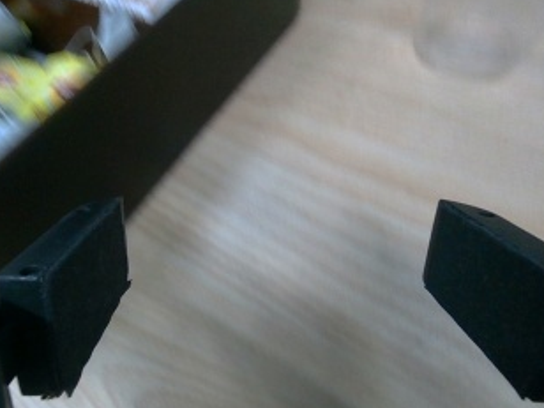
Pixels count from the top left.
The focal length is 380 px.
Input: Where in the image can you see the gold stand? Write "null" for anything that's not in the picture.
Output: null
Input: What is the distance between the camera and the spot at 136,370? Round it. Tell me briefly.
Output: Approximately 12 centimeters.
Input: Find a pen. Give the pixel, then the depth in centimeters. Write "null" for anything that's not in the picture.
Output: null
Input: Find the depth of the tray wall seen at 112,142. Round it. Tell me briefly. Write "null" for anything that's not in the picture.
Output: The camera is 12 centimeters from the tray wall seen at 112,142.
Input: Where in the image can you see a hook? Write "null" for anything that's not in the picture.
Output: null
